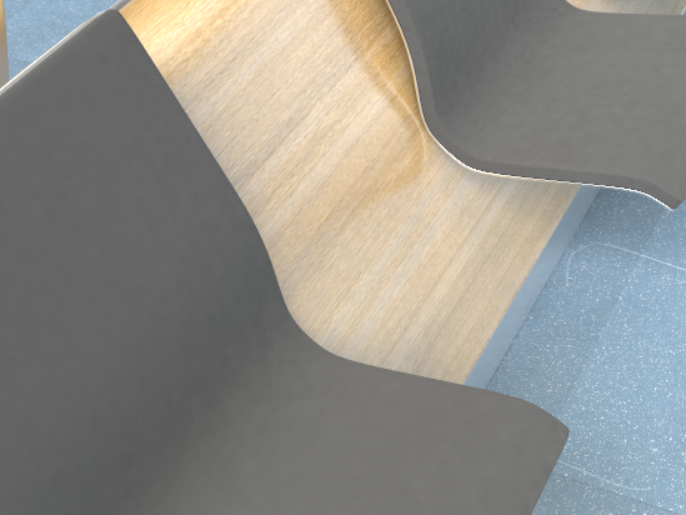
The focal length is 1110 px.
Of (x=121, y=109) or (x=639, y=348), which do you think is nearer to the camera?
(x=121, y=109)

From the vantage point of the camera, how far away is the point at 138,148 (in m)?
1.30

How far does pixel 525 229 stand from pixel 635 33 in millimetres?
409

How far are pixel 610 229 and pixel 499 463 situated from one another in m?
1.00

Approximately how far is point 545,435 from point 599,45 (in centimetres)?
91

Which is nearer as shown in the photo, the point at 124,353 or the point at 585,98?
the point at 124,353

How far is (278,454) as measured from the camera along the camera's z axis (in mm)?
1420

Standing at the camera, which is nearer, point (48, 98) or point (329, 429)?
point (48, 98)

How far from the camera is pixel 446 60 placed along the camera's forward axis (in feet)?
5.91

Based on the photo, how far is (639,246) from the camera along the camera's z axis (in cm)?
216

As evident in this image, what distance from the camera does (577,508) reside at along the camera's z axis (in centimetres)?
174

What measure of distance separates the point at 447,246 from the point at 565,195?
16.9 inches

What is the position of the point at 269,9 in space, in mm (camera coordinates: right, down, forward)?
(-102, -347, 1569)

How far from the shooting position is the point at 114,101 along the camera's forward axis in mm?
1276

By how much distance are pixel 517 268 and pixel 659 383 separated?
34 centimetres

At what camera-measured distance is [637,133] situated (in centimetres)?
177

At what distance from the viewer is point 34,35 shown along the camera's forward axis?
315cm

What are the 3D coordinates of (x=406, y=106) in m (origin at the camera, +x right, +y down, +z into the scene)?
(0.10, -0.24, 1.81)

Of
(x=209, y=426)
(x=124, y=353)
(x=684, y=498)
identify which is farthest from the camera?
(x=684, y=498)

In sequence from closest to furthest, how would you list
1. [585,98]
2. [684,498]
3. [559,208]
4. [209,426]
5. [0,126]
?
[0,126] → [209,426] → [684,498] → [585,98] → [559,208]

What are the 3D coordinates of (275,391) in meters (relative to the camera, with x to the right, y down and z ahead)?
(-0.09, 0.18, 1.48)

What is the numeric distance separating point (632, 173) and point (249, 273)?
641 mm

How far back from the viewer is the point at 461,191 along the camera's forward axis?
1.92 metres
